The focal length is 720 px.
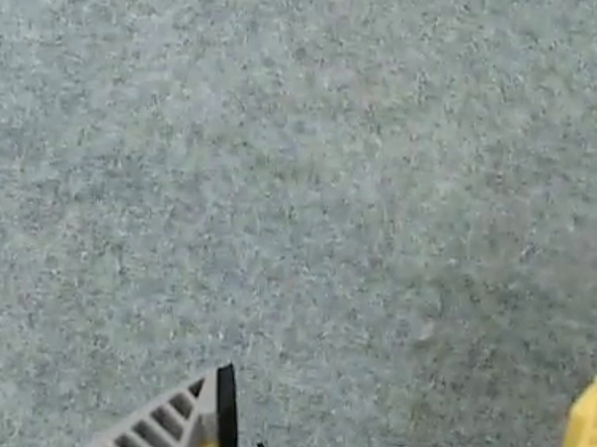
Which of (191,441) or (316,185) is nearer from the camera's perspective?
(191,441)

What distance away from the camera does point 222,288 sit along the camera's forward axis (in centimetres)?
31.6

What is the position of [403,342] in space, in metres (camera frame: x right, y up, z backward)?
(0.048, -0.054, -0.328)

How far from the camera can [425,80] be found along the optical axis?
1.201 ft

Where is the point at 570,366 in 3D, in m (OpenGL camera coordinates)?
(0.128, -0.068, -0.344)

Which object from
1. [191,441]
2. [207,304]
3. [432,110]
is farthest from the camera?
[432,110]

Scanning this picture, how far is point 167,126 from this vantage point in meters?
0.33

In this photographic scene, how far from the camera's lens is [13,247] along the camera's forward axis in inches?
11.87

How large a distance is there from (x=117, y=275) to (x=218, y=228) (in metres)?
0.05

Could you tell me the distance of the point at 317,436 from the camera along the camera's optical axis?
30.9 cm

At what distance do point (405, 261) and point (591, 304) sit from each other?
3.74 inches

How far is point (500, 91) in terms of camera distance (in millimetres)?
374

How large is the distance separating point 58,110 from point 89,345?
0.349ft

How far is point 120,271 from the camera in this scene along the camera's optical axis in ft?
1.01

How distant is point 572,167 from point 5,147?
27.1 cm

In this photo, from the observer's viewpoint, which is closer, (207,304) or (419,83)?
(207,304)

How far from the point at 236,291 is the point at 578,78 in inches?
8.32

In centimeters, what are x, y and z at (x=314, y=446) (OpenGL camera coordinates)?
(0.7, -9.7, -30.7)

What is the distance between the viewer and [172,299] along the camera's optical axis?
0.31 m

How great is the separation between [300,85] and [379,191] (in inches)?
2.51

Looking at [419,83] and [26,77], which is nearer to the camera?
[26,77]

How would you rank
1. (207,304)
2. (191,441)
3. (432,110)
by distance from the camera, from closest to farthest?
1. (191,441)
2. (207,304)
3. (432,110)

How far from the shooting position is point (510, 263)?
350 mm
